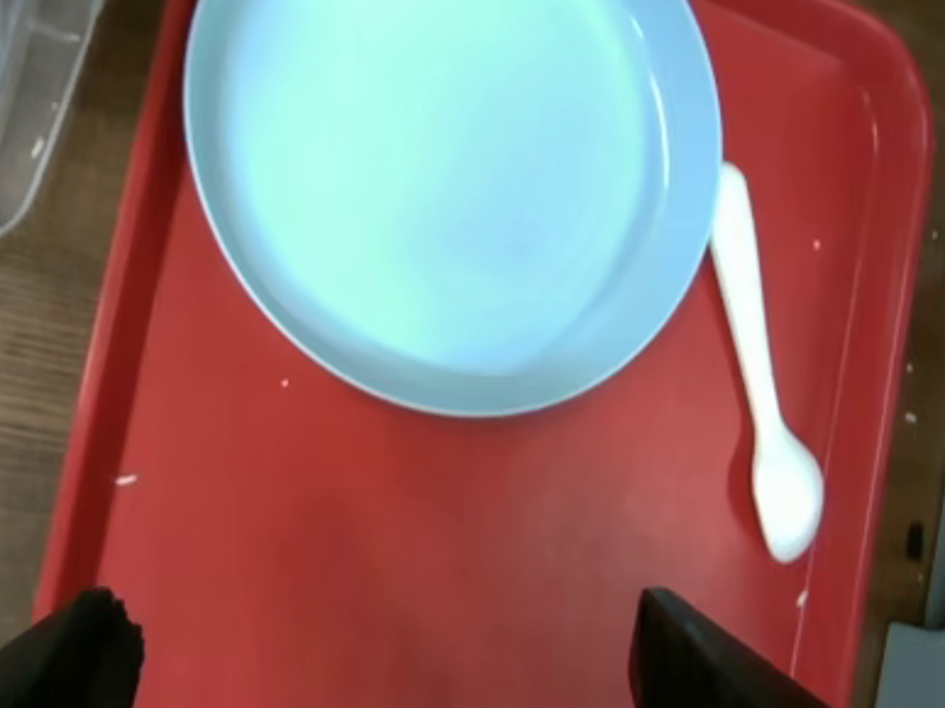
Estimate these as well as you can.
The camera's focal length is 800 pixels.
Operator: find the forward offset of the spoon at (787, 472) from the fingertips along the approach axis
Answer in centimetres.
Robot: 18.1
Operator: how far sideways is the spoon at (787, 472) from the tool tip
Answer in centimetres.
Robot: right: 15.5
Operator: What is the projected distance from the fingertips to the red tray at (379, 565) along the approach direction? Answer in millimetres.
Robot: 132
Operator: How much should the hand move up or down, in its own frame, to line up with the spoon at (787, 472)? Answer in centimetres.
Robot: down: 10.4
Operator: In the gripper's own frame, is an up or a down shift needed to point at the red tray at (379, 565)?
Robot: down
